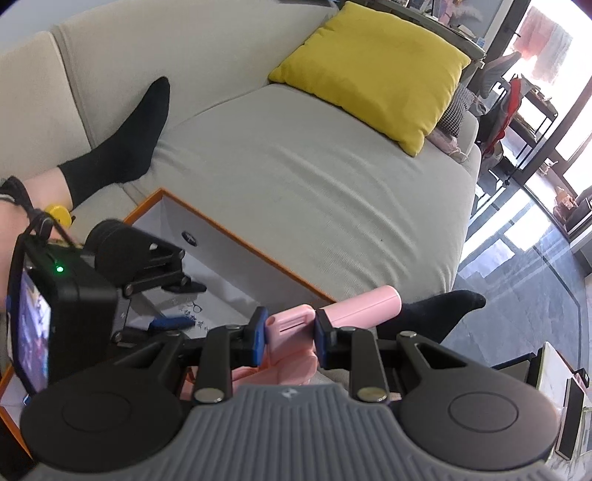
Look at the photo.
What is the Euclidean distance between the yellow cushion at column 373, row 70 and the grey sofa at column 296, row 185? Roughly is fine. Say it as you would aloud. sixteen inches
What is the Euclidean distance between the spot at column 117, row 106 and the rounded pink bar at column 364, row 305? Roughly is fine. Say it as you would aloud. twenty inches
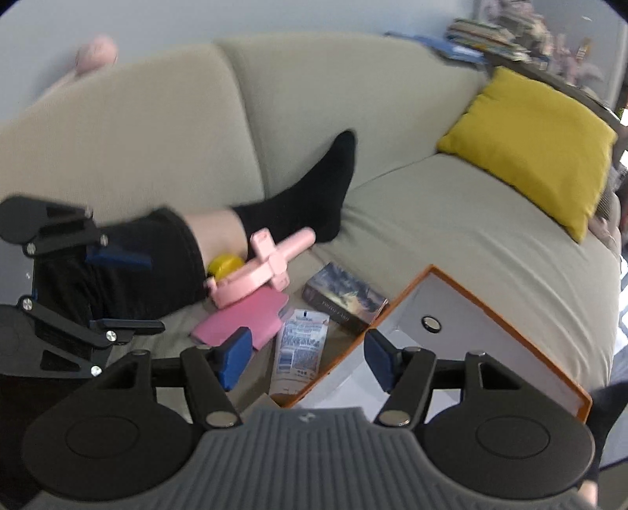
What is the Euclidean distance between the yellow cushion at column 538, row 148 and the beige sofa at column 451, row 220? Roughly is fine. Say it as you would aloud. fifteen inches
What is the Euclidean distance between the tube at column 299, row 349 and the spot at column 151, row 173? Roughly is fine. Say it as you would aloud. eleven inches
